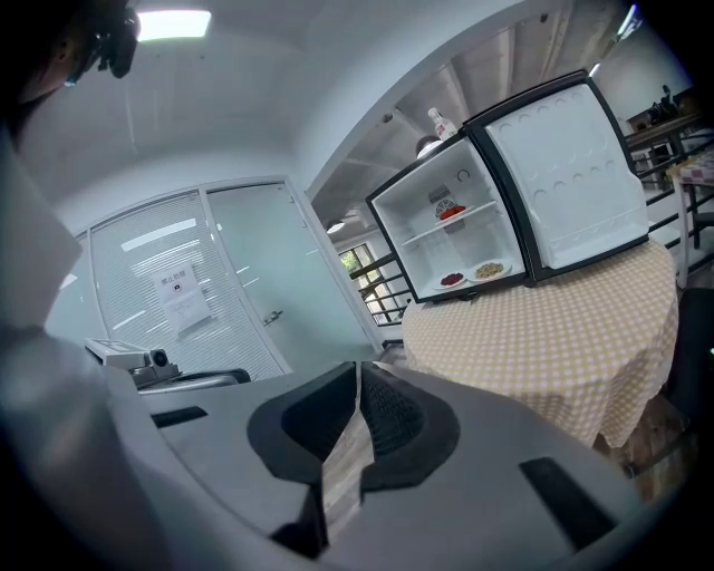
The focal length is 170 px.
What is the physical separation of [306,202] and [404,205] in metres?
1.50

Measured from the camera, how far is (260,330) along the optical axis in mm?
1224

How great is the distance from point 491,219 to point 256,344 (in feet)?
5.42

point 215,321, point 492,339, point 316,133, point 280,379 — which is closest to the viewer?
point 280,379

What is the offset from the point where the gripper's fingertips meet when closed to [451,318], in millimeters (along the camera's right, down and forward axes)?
(306, 61, 401)

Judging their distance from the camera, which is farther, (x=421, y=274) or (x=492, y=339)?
(x=421, y=274)

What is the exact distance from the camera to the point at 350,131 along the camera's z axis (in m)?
1.20

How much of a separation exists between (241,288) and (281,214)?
2.979 ft

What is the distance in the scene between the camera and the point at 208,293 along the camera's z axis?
101.6cm

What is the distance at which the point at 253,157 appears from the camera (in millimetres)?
1510

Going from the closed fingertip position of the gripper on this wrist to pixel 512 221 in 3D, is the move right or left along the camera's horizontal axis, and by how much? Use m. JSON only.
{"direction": "right", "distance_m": 0.426}

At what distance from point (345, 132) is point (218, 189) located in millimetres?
1326

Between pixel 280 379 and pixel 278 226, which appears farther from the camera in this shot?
pixel 278 226

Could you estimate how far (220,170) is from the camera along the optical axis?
1239mm

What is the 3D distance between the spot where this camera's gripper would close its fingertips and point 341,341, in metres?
1.72

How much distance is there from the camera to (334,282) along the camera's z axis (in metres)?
1.85

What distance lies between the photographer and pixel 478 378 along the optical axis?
26.4cm

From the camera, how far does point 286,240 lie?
5.298ft

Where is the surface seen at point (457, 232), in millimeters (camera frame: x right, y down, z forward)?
(412, -217, 637)

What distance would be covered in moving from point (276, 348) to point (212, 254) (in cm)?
93.3

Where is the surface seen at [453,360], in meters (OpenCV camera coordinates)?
(0.219, 0.181, 0.347)

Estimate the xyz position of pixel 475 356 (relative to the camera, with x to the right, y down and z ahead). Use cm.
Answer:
(25.9, 16.2, 31.7)

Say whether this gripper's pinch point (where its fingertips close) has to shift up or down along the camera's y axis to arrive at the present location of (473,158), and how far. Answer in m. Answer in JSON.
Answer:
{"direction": "up", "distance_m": 0.409}

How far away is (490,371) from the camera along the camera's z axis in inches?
10.19

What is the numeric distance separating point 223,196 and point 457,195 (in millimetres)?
1897

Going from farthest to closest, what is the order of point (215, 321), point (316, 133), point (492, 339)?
1. point (316, 133)
2. point (215, 321)
3. point (492, 339)
